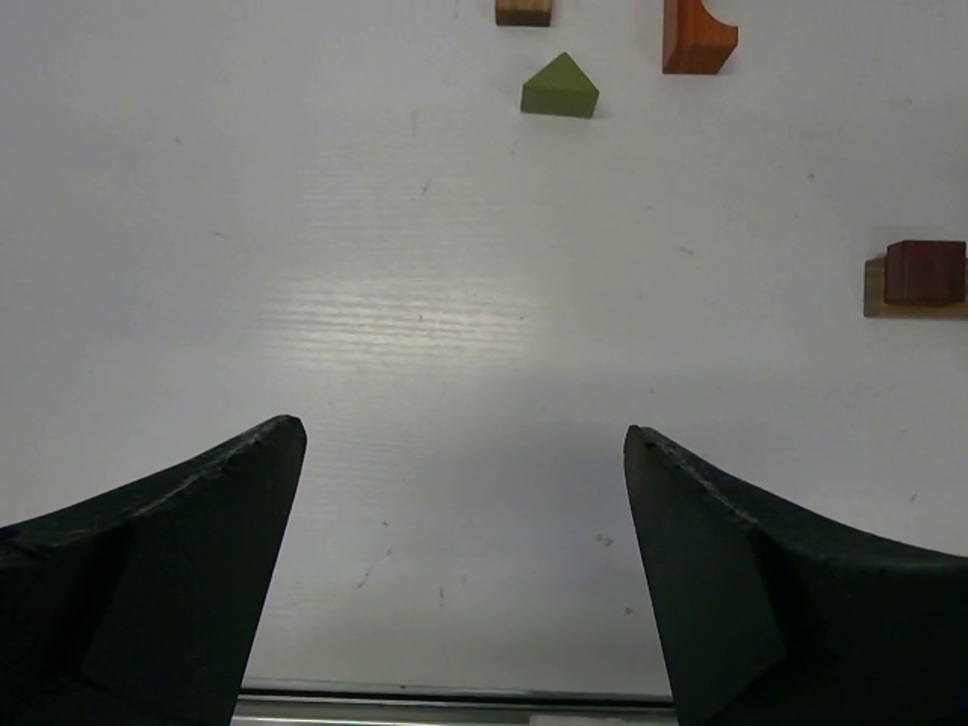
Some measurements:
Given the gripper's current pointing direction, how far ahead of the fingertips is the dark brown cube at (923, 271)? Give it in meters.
0.135m
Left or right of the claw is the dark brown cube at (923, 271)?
Right
